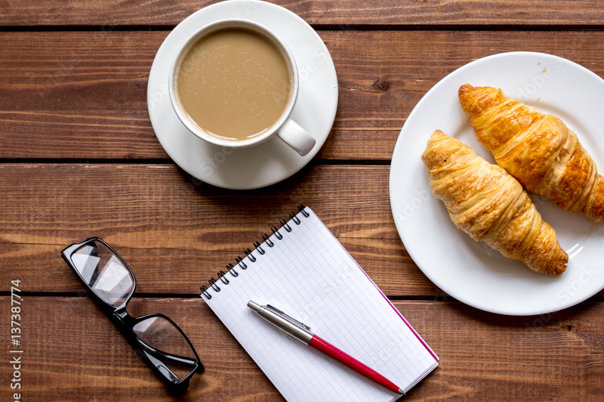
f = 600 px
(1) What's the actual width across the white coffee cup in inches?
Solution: 3.3
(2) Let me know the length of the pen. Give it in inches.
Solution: 5.4
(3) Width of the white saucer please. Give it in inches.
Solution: 5.5
